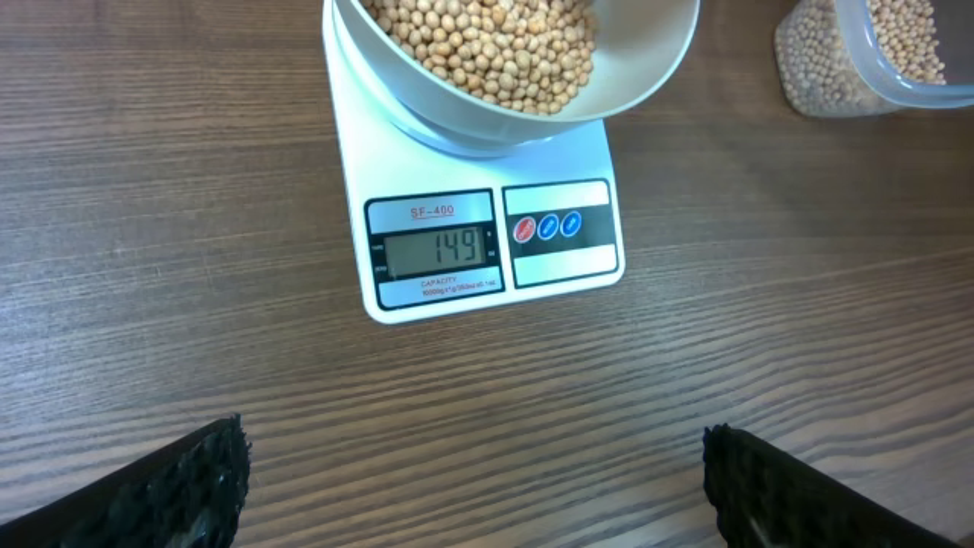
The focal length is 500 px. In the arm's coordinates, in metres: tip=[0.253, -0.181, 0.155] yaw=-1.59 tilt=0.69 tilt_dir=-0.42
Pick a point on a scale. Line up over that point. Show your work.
Scale: pixel (489, 229)
Where the gripper would land: (387, 393)
Gap right in the picture ≈ 0.048 m
Gap up in the picture ≈ 0.086 m
Picture right, in the arm's axes = (cos(yaw), sin(yaw)) = (cos(-1.59), sin(-1.59)) = (-0.019, -1.000)
Picture up, in the arm's axes = (-sin(yaw), cos(yaw)) = (1.000, -0.019)
Move = gap right · picture right + gap up · picture up = 0.048 · (-0.019, -1.000) + 0.086 · (1.000, -0.019) = (0.085, -0.050) m
Goal = tip + move = (0.253, -0.181) + (0.085, -0.050) = (0.338, -0.231) m
Length of the move = √(0.085² + (-0.050)²) = 0.099 m
Lined up to begin with (within 0.02 m)? 0.099 ≥ 0.02, so no
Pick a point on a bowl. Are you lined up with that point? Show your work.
Bowl: pixel (647, 28)
Where the gripper would land: (387, 393)
Gap right in the picture ≈ 0.110 m
Gap up in the picture ≈ 0.178 m
Picture right, in the arm's axes = (cos(yaw), sin(yaw)) = (cos(-1.59), sin(-1.59)) = (-0.019, -1.000)
Picture up, in the arm's axes = (-sin(yaw), cos(yaw)) = (1.000, -0.019)
Move = gap right · picture right + gap up · picture up = 0.110 · (-0.019, -1.000) + 0.178 · (1.000, -0.019) = (0.176, -0.113) m
Goal = tip + move = (0.253, -0.181) + (0.176, -0.113) = (0.429, -0.294) m
Length of the move = √(0.176² + (-0.113)²) = 0.209 m
Lined up (within 0.02 m)? 0.209 ≥ 0.02, so no
